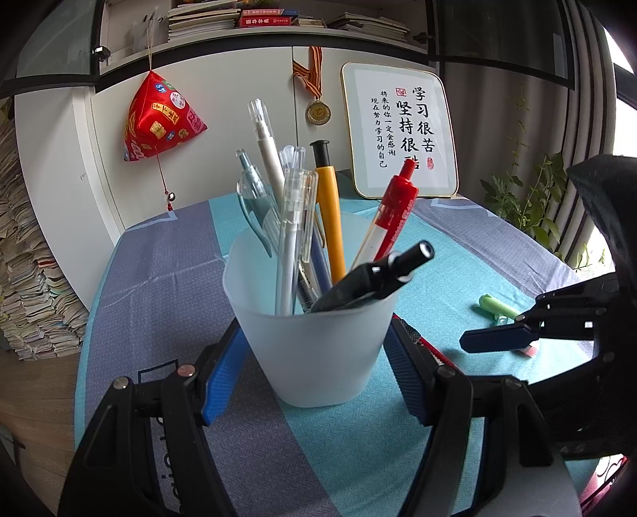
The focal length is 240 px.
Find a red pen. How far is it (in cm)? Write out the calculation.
Pixel: (399, 198)
Edge pixels: (377, 211), (404, 224)
Size in the image = sqrt((404 - 377)^2 + (224 - 211)^2) = 30 px
Physical size ≈ 1.2 cm
Depth = focal length * physical size / size in the image = 240 * 1.2 / 30 = 9.6 cm
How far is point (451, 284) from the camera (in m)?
0.21
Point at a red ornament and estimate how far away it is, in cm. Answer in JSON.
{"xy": [162, 121], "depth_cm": 32.2}
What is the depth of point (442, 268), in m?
0.23
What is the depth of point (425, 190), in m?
0.36
